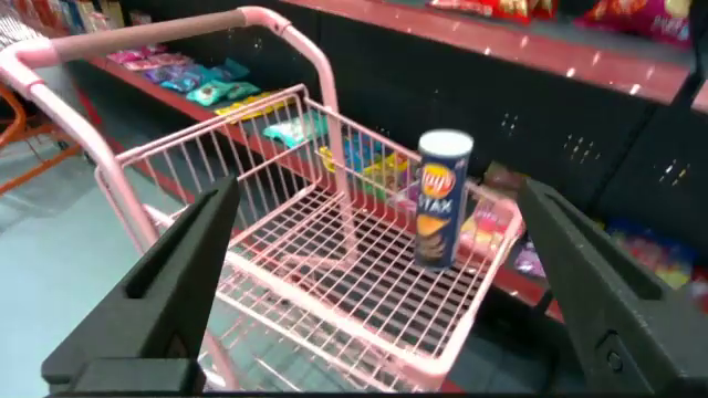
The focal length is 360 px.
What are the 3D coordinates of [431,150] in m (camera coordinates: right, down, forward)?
(0.098, -0.069, 0.465)

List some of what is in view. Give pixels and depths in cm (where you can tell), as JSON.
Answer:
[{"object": "can", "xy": [439, 199], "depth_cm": 49.5}, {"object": "cart", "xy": [210, 144]}]

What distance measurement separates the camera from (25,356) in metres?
1.03

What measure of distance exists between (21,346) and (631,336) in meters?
1.47

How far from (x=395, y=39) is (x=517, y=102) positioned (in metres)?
0.34

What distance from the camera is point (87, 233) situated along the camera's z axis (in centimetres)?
135.6

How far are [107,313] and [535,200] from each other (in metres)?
0.12

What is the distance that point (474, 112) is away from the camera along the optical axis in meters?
0.90

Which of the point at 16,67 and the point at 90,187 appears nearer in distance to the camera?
the point at 16,67

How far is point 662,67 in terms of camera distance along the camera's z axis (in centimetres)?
44.3

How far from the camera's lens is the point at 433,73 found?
913 millimetres

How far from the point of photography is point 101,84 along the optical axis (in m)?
2.07

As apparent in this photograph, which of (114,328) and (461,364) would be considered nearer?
(114,328)

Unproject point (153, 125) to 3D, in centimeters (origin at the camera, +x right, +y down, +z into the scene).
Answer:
(-99.3, -38.8, 174.8)

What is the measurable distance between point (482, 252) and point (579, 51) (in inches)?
15.40

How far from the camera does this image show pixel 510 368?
3.129 ft

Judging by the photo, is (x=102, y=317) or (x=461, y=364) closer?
(x=102, y=317)

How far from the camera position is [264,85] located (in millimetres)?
1275
